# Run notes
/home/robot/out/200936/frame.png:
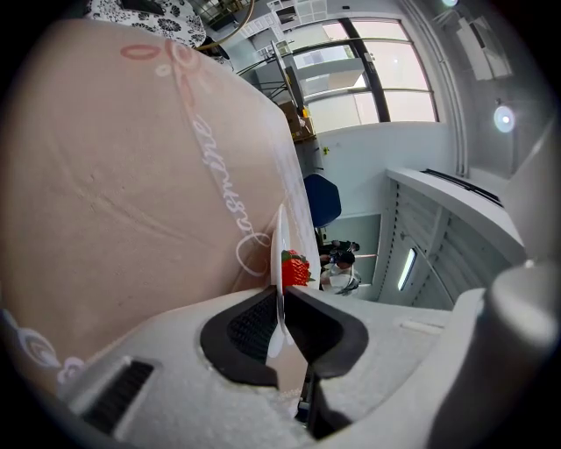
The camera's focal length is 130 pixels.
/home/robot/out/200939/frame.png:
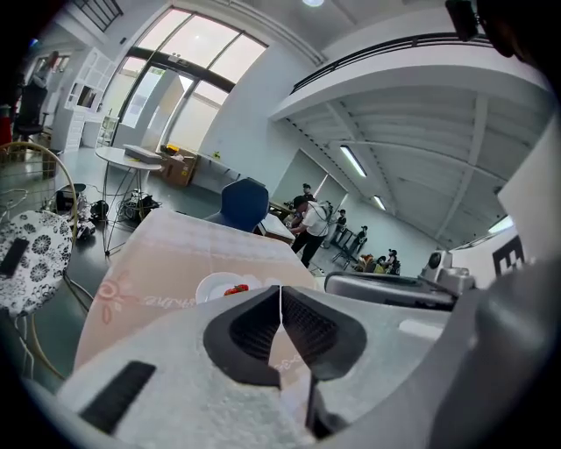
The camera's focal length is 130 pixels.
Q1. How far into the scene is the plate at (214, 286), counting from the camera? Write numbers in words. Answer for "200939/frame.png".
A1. one foot

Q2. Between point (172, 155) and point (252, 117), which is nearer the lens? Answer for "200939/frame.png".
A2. point (172, 155)

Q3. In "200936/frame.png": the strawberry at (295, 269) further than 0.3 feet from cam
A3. yep

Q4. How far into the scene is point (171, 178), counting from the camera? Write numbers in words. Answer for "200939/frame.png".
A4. seven feet

